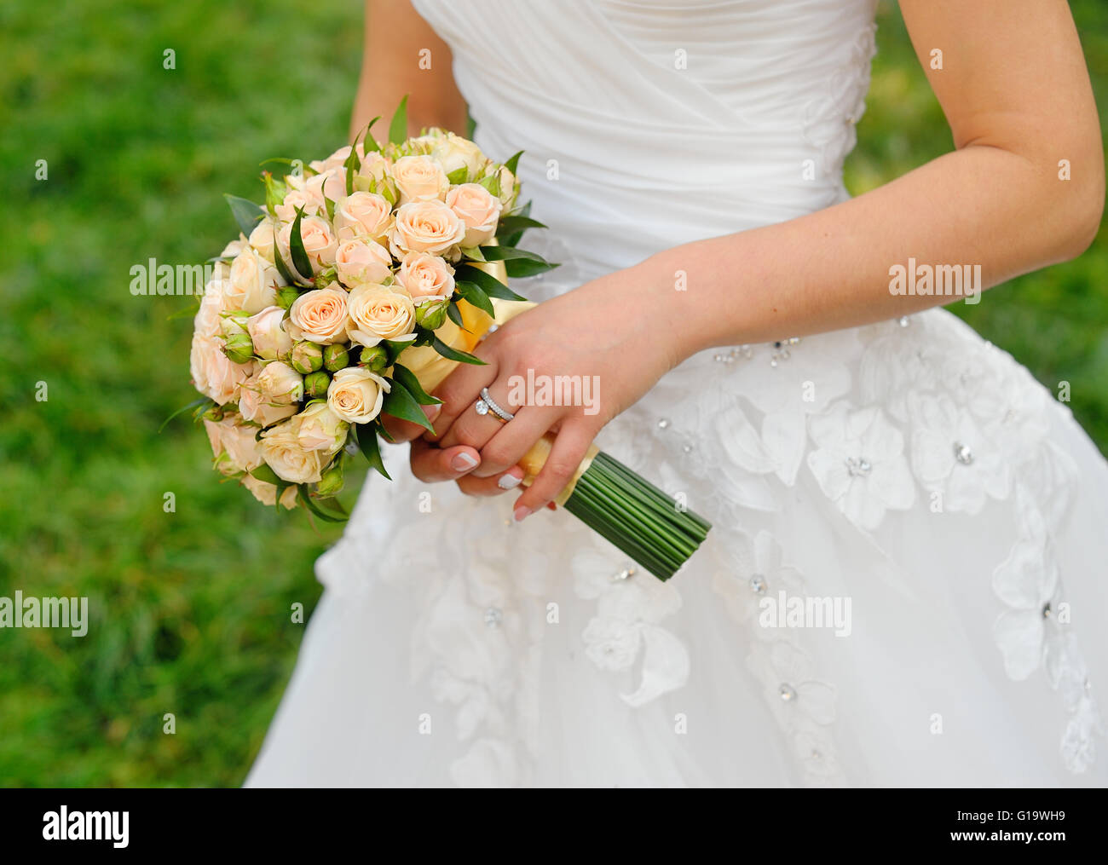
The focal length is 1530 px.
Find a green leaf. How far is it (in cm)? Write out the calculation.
Location: (298, 248)
Edges: (296, 211), (305, 278)
Size in pixels = sqrt((305 - 296)**2 + (278 - 211)**2) = 68 px
Real size ~ 3.5 cm
Distance from the camera = focal length * real size / size in pixels = 1530 * 3.5 / 68 = 78.8 cm
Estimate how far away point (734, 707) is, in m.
0.914
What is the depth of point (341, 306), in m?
0.776
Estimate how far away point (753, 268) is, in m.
0.825
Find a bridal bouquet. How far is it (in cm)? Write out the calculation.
Location: (383, 328)
Edges: (232, 208), (693, 550)
Size in pixels = sqrt((693 - 232)**2 + (550 - 208)**2) = 574 px
Real size ~ 30.0 cm
Distance from the camera = focal length * real size / size in pixels = 1530 * 30.0 / 574 = 80.0 cm
